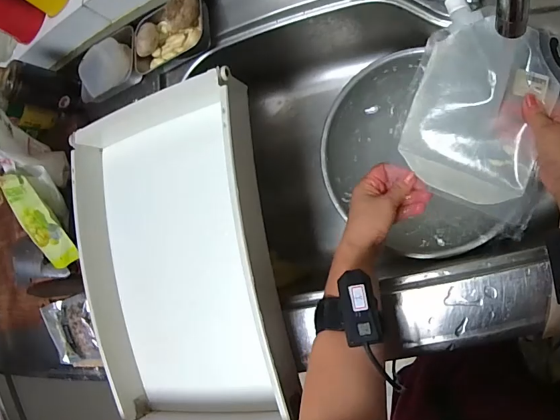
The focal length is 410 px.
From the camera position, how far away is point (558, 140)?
33.4 cm

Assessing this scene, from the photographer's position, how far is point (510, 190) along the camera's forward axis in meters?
0.411

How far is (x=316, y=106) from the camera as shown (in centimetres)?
73.7

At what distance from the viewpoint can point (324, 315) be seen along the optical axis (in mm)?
414

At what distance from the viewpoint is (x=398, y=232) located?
57.5 centimetres

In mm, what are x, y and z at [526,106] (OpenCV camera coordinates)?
(255, -116, 372)

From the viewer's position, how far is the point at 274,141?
77.0cm

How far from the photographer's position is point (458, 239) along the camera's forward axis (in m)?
0.535

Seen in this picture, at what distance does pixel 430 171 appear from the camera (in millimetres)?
462

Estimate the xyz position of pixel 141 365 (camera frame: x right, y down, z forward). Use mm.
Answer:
(-256, 249, 646)

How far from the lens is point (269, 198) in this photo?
77.3cm

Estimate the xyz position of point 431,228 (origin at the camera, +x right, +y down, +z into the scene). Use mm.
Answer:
(213, 27, 553)
